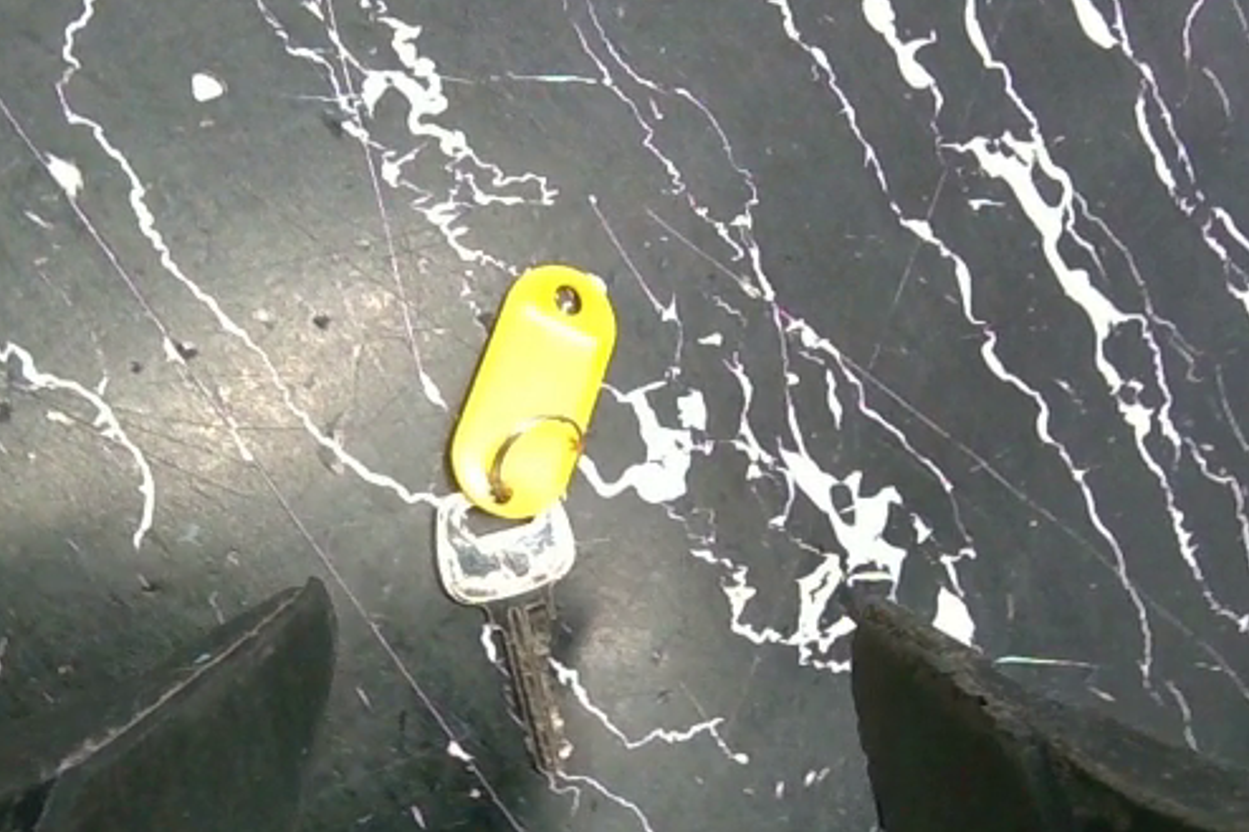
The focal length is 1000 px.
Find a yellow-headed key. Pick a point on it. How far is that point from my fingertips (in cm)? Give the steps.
Where the fingertips would meet: at (586, 616), depth: about 14.9 cm
Yellow-headed key: at (534, 388), depth: about 17.8 cm
Forward = object depth - fingertip depth = 17.8 - 14.9 = 2.9 cm
Right of the fingertips: about -1.0 cm
Down from the fingertips: about -3.7 cm
Distance = sqrt(forward^2 + right^2 + down^2) = sqrt(2.9^2 + (-1.0)^2 + (-3.7)^2) = 4.8 cm
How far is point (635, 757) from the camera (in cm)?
18.7
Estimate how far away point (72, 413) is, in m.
0.149
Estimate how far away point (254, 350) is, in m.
0.161
